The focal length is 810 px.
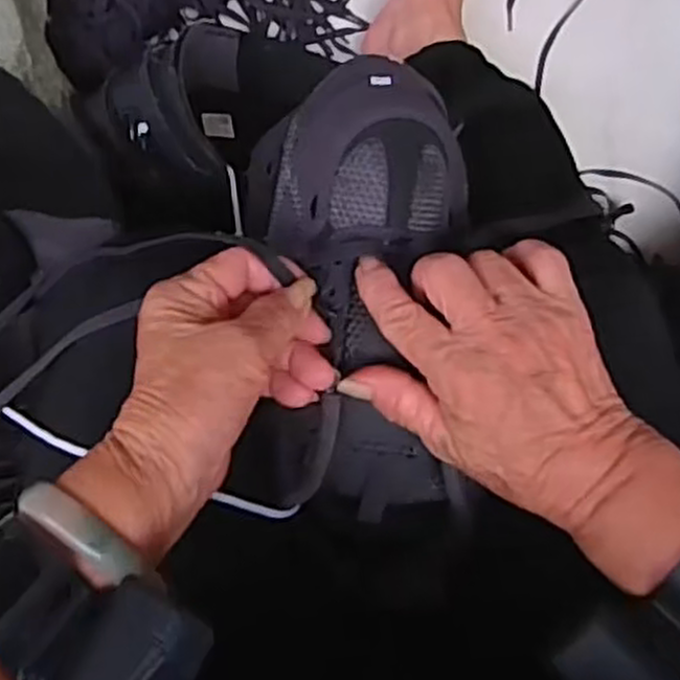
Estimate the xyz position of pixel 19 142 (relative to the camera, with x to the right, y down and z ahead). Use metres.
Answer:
(-0.188, -0.116, 0.449)

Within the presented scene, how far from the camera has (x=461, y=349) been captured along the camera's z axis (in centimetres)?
34.9

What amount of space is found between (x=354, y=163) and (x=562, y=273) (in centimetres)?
10.9

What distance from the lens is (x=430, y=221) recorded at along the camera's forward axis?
409 millimetres

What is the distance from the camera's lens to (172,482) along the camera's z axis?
12.59 inches

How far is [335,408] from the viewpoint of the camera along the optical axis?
1.251ft

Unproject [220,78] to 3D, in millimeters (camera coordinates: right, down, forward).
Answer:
(-105, -230, 675)

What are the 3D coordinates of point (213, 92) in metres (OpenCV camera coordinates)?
(-0.110, -0.217, 0.674)

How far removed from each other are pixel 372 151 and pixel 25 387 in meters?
0.22

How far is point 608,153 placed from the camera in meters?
0.79

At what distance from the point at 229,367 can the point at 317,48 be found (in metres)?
0.50

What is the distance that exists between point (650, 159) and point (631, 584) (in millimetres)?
559

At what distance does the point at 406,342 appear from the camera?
1.181 ft

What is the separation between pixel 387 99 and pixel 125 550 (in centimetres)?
23.8

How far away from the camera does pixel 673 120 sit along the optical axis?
80.5 centimetres

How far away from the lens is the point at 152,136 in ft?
1.94

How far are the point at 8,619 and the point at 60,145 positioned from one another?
0.898 ft

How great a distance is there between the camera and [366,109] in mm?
395
